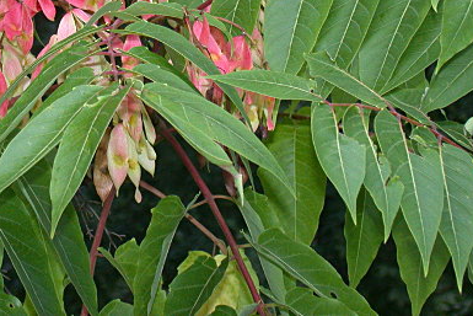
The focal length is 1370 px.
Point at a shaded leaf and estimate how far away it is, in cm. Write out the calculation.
Pixel: (414, 183)
Opposite edges: (387, 112), (426, 272)
Span in pixels = √((426 − 387)² + (272 − 112)²) = 165 px
Real span ≈ 9.5 cm
Distance from the camera = focal length × real span / span in pixels = 1370 × 9.5 / 165 = 78.9 cm
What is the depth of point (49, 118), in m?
0.72
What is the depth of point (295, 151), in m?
0.97
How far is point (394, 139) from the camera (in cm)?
81.0
